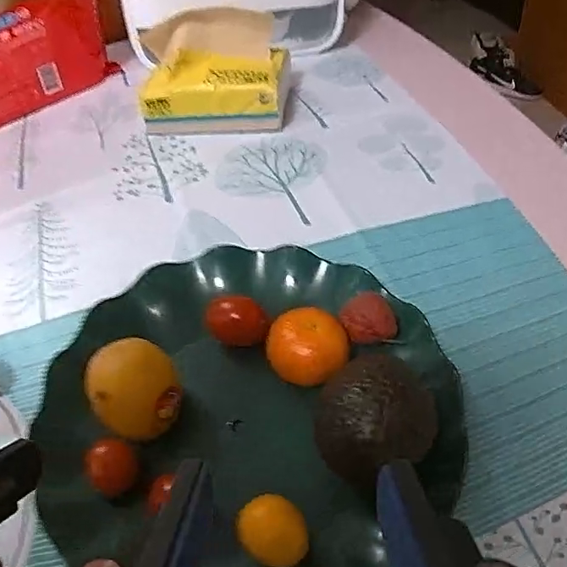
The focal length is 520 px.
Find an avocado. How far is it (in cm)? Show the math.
Position in the image: (374, 415)
Opposite edges: (324, 461), (421, 380)
Apparent size = √((421 − 324)² + (461 − 380)²) = 126 px
Real size ≈ 6.0 cm
Depth = focal length × real size / apparent size = 520 × 6.0 / 126 = 24.8 cm
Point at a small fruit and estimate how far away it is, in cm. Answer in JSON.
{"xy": [271, 525], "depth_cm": 22.6}
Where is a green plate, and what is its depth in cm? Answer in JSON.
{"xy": [247, 422], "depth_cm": 28.5}
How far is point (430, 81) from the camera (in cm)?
51.5
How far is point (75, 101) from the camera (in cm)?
52.6
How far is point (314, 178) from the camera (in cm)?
41.4
